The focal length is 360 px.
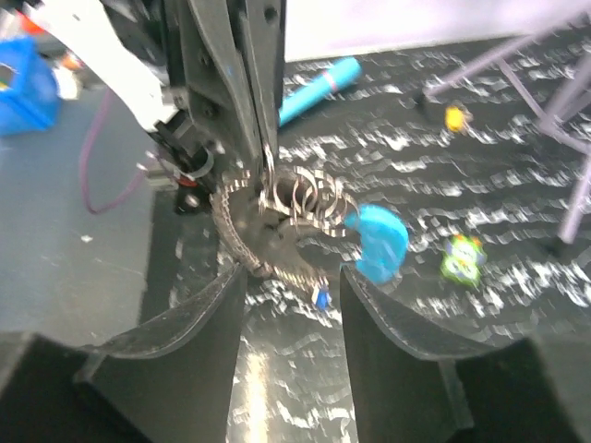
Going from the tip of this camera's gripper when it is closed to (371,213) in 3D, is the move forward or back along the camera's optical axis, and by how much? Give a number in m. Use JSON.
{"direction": "forward", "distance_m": 0.049}

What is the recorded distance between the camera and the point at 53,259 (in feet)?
2.077

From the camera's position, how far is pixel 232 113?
19.9 centimetres

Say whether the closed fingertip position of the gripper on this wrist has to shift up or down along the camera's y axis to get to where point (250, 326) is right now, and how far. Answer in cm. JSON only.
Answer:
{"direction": "down", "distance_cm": 13.2}

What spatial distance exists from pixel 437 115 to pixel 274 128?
573 mm

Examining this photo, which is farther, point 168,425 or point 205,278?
point 205,278

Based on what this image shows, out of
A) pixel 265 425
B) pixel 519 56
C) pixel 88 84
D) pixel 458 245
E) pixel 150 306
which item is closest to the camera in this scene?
pixel 265 425

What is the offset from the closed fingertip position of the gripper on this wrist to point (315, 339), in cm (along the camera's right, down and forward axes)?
(2.9, 14.5, 37.4)

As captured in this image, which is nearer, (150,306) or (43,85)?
(150,306)

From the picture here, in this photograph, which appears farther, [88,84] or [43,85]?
[88,84]

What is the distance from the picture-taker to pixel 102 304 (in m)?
0.586

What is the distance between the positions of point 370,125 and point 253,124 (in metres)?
0.534

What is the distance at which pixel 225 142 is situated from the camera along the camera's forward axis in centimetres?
20.6

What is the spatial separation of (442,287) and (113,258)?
1.766 ft

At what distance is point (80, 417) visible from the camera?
0.043 meters

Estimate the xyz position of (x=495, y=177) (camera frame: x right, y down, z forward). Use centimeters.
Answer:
(33.0, -7.9, 59.4)

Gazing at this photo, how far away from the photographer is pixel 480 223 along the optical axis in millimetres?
565

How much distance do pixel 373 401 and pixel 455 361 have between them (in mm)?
52

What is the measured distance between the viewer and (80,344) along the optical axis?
56.1 cm

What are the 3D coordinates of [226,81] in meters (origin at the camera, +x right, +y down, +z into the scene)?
(-0.034, -0.070, 0.176)

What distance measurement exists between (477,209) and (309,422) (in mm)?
407

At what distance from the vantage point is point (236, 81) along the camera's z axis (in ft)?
0.574

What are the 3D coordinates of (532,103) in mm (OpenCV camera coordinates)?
(364, -187, 552)

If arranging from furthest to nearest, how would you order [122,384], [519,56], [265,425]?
1. [519,56]
2. [265,425]
3. [122,384]

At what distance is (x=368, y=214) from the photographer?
198mm

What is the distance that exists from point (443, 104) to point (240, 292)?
2.151 feet

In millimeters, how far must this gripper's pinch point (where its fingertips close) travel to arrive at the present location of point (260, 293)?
424
